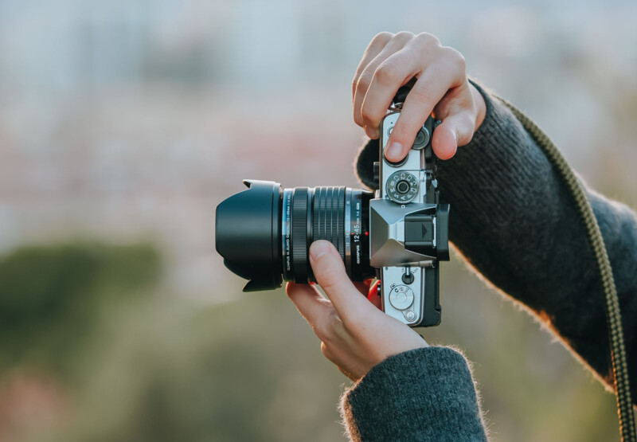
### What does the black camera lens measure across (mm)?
Roughly 56mm.

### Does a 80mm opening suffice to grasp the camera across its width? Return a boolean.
False

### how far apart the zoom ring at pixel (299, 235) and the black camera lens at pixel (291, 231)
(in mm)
Roughly 6mm.

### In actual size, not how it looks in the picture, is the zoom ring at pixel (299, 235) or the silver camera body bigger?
The silver camera body.

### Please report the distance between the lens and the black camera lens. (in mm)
Roughly 531mm.

